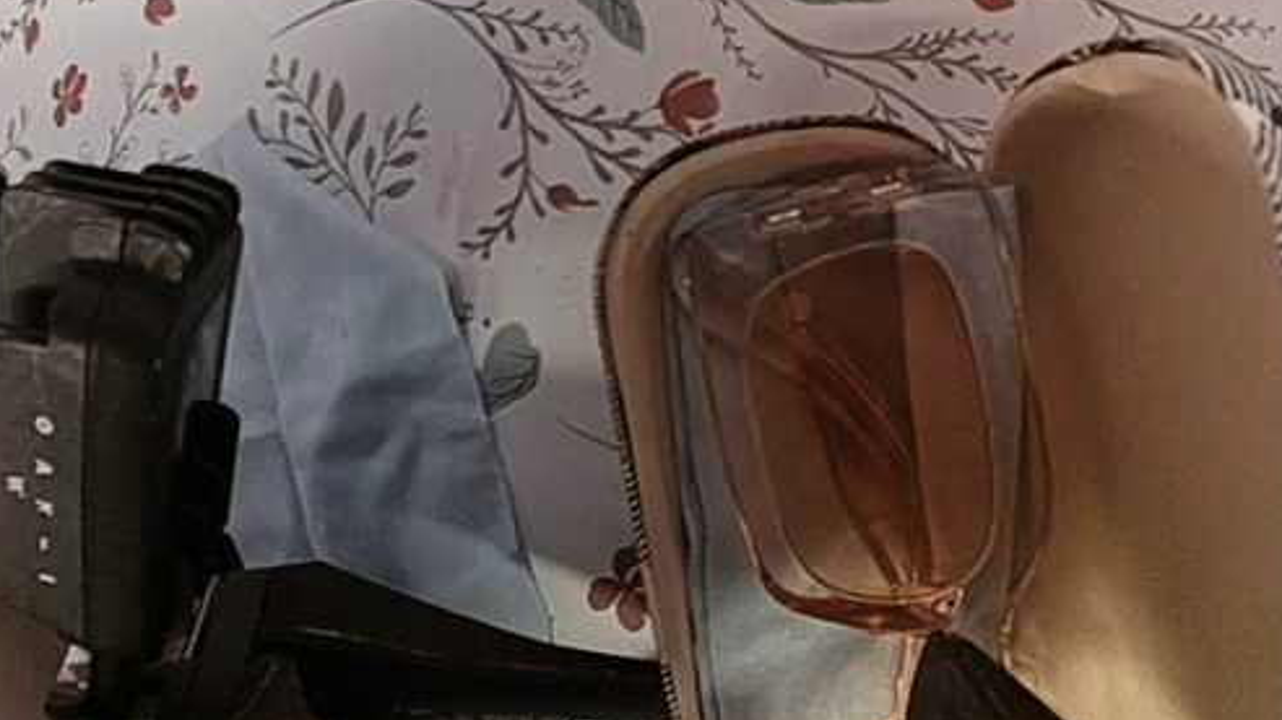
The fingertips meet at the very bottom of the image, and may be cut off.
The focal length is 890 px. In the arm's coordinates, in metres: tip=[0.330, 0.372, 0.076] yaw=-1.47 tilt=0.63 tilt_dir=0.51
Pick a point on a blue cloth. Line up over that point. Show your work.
Blue cloth: at (370, 474)
Spot straight below the gripper: (668, 632)
Gap right in the image ≈ -0.071 m
Gap up in the image ≈ 0.017 m
Image right, in the arm's axes = (cos(yaw), sin(yaw)) = (cos(-1.47), sin(-1.47)) = (0.101, -0.995)
Image up, in the arm's axes = (-sin(yaw), cos(yaw)) = (0.995, 0.101)
Move = gap right × image right + gap up × image up = -0.071 × (0.101, -0.995) + 0.017 × (0.995, 0.101) = (0.010, 0.072) m
Target = tip + move = (0.330, 0.372) + (0.010, 0.072) = (0.340, 0.444) m
Length of the move = √(0.010² + 0.072²) = 0.073 m
Lined up already (within 0.02 m)? 0.073 ≥ 0.02, so no
